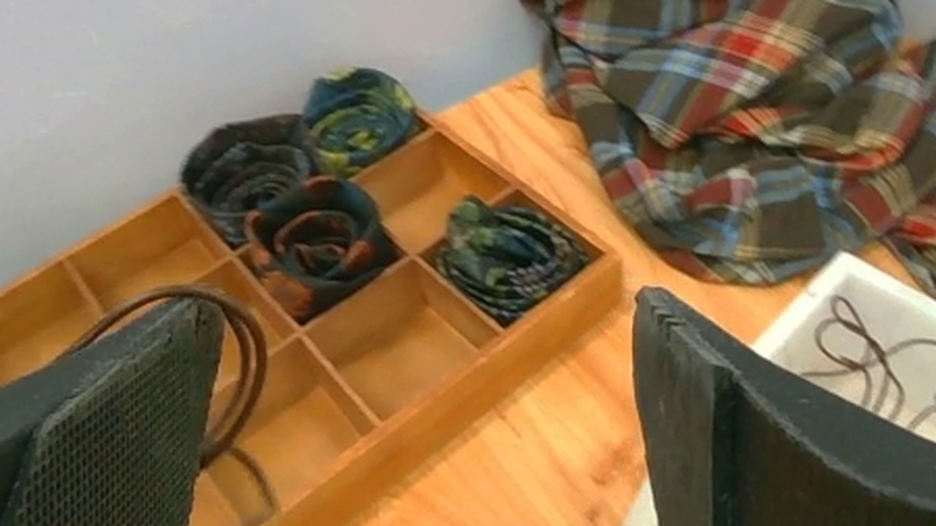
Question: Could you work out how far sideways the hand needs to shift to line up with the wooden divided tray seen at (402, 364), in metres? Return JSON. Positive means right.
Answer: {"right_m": -0.032}

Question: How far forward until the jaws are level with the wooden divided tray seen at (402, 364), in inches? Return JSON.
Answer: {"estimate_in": 7.6}

